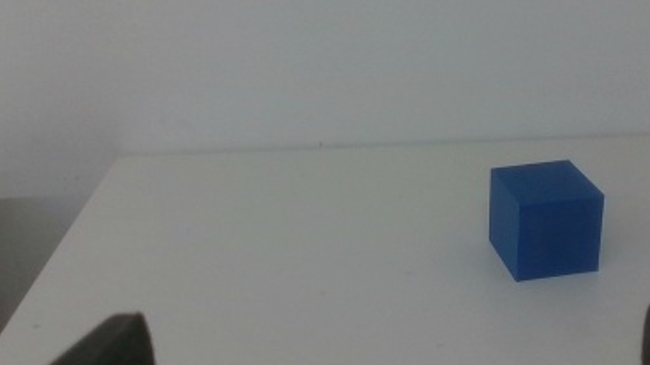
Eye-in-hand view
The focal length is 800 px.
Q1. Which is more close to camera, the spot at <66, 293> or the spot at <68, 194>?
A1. The spot at <66, 293>.

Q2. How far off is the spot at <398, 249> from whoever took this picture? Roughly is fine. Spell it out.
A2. Fifty centimetres.

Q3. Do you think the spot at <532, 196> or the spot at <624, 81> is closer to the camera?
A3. The spot at <532, 196>.

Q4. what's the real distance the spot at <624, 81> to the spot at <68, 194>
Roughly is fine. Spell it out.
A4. Forty-six centimetres.

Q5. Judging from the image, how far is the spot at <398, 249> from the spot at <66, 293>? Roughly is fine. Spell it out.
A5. Twenty centimetres.

